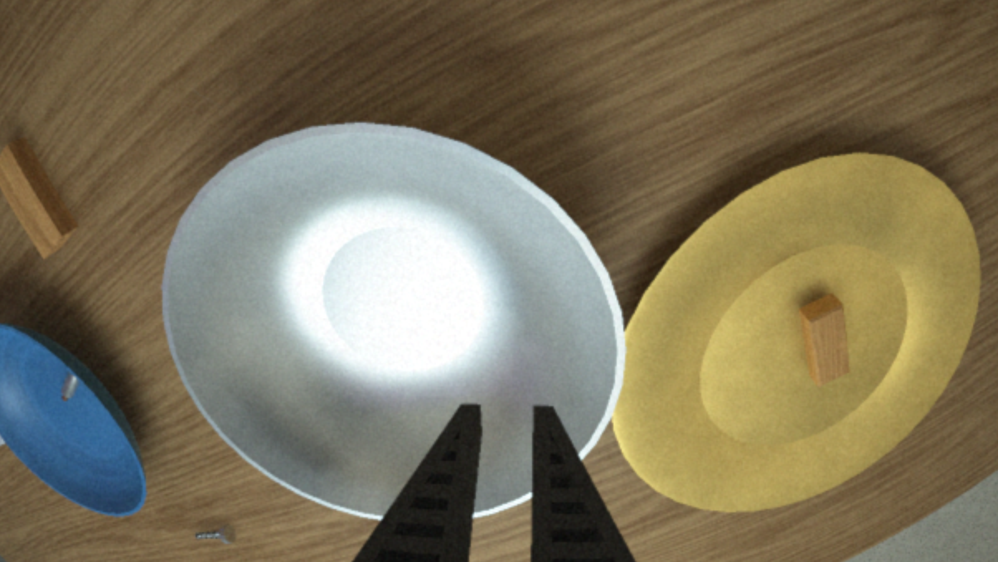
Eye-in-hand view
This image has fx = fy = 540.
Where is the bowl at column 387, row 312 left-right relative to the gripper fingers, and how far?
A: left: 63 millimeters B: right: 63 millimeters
A
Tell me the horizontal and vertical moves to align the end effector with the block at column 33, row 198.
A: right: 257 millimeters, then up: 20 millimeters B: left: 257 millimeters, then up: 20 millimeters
B
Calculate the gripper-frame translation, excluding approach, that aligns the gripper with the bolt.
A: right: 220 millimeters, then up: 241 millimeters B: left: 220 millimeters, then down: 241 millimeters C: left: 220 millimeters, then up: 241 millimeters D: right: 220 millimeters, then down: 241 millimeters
B
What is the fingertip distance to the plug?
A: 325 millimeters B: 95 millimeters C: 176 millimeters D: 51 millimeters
A
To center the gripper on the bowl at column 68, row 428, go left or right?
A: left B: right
A
